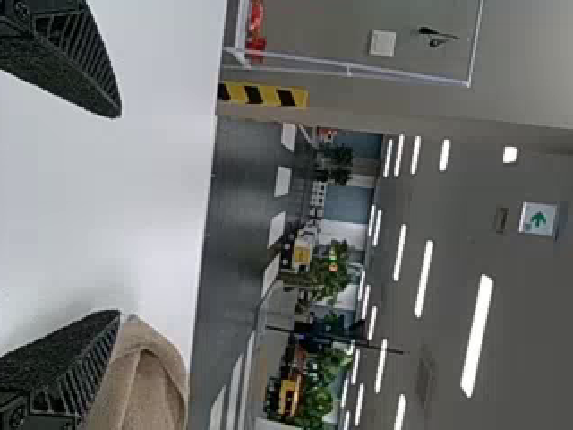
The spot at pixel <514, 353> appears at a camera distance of 3304 millimeters.
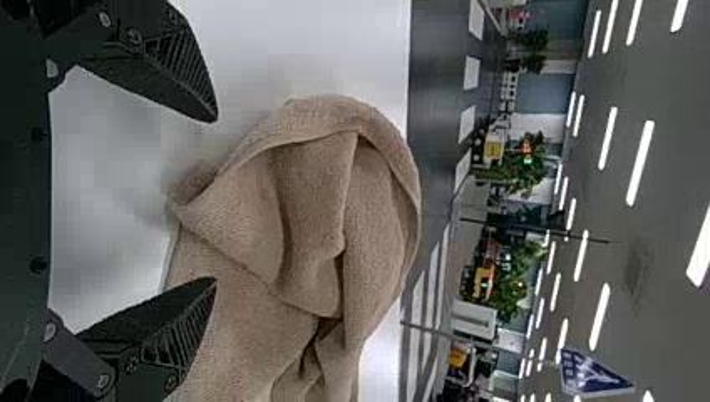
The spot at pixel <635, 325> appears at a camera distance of 4669 millimeters.
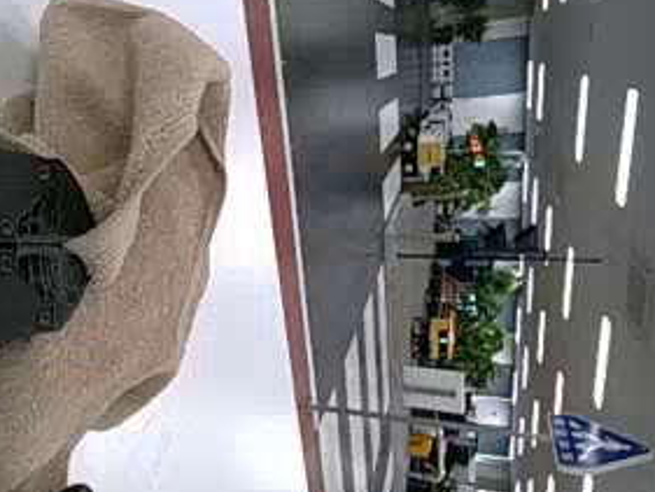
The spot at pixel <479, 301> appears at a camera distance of 13193 millimeters.
